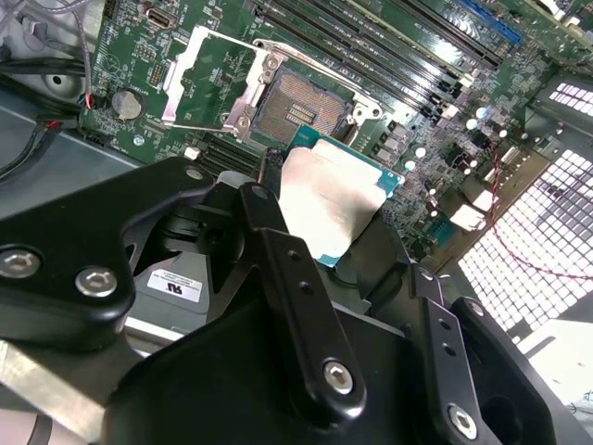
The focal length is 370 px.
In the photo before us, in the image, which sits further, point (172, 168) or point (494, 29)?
point (494, 29)

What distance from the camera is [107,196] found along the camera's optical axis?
82mm

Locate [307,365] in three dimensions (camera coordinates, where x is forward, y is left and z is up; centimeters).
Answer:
(6.3, -0.2, -2.5)

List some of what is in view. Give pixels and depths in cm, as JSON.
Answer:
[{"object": "cpu cover", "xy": [171, 88], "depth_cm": 20.6}]

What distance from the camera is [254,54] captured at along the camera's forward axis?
246mm

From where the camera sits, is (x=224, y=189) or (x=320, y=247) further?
(x=320, y=247)

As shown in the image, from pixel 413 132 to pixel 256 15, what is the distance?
0.138 metres

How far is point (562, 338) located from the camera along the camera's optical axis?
0.653 feet

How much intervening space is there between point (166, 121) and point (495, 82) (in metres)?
0.225

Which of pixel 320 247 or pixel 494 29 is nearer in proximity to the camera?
pixel 320 247

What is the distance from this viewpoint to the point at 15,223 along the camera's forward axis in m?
0.065

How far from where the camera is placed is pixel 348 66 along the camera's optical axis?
9.78 inches

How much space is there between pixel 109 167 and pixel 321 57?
16.9cm

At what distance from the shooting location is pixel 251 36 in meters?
0.240

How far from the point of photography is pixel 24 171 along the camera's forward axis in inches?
8.51

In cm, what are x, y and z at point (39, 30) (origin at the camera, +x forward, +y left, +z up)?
(24.9, 17.5, 13.0)

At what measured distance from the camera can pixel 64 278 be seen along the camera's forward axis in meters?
0.061

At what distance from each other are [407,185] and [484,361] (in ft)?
0.695
